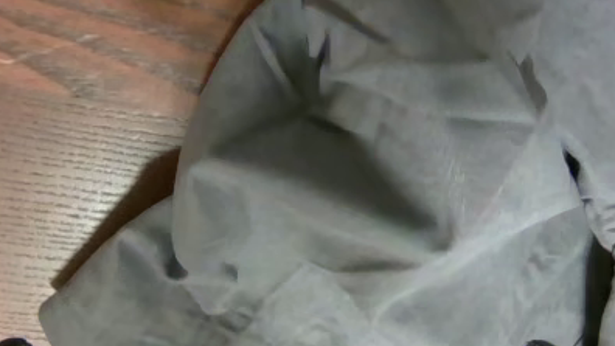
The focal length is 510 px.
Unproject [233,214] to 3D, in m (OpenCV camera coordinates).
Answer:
(-0.030, 0.017, 0.201)

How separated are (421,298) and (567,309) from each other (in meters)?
0.090

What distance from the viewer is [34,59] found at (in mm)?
190

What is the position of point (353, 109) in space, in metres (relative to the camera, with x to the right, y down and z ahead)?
(0.018, -0.025, 0.206)

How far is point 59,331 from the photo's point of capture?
220 mm

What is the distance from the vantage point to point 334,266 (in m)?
0.215

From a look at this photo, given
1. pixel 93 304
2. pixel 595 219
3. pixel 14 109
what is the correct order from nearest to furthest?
pixel 14 109
pixel 93 304
pixel 595 219

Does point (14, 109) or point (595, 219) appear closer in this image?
point (14, 109)

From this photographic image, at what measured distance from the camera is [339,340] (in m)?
0.237

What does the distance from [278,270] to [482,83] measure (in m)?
0.113

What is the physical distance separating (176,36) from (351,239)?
107 millimetres

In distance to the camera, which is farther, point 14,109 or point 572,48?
point 572,48

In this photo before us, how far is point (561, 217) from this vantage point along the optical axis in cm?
24.7

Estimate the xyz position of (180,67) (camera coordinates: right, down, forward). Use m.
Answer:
(-0.051, -0.042, 0.202)

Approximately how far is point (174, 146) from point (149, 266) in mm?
53

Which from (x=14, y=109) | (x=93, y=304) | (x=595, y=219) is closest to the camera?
(x=14, y=109)

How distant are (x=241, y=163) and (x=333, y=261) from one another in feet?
0.192

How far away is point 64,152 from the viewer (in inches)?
7.99

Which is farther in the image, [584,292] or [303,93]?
[584,292]

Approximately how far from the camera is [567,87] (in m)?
0.223

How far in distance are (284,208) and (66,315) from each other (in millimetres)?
113

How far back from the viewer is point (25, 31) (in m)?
0.187

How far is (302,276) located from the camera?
219mm
